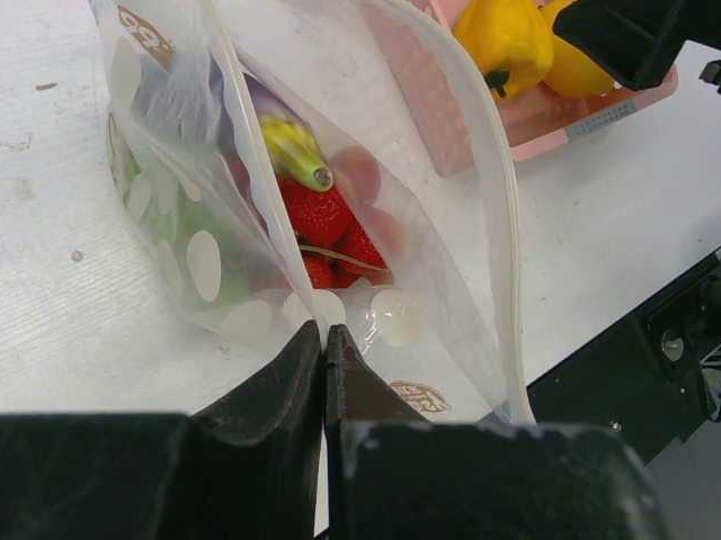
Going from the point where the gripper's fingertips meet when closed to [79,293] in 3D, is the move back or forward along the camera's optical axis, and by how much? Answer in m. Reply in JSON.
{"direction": "forward", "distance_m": 0.144}

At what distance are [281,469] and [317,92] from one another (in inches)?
13.85

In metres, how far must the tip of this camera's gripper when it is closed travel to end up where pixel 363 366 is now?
0.045

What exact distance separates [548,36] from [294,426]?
1.319ft

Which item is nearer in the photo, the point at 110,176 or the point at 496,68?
the point at 110,176

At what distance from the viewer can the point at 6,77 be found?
0.957 feet

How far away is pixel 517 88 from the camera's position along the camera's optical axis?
401 mm

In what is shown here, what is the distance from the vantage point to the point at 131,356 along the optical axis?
0.300 metres

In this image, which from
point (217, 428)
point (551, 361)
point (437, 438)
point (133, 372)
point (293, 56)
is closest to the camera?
point (437, 438)

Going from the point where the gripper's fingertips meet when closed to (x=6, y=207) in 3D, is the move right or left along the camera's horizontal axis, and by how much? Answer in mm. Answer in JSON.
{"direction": "left", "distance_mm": 203}

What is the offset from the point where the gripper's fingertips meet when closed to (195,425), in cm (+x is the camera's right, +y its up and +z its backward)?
(-0.3, 0.6, 11.1)

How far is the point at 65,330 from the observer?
0.288m

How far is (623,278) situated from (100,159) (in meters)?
0.459

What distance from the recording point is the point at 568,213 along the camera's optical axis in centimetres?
45.6

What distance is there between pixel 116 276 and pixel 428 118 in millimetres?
255

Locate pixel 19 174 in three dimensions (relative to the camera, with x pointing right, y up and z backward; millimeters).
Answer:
(-208, 58, -288)

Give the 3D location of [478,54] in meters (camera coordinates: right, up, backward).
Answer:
(0.089, 0.164, -0.374)

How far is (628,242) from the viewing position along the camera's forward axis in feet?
1.581

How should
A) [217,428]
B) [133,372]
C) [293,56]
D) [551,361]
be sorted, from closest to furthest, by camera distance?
1. [217,428]
2. [133,372]
3. [293,56]
4. [551,361]

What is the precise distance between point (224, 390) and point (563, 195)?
345mm

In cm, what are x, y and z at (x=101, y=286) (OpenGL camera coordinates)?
(-16.2, -1.0, -29.9)

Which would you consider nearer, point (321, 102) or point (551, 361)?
point (321, 102)

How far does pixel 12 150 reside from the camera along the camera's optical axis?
11.36 inches

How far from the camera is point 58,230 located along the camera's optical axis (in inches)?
11.53

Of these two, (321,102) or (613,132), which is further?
(613,132)

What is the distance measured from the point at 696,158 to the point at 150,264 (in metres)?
0.565

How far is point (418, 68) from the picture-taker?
37.0cm
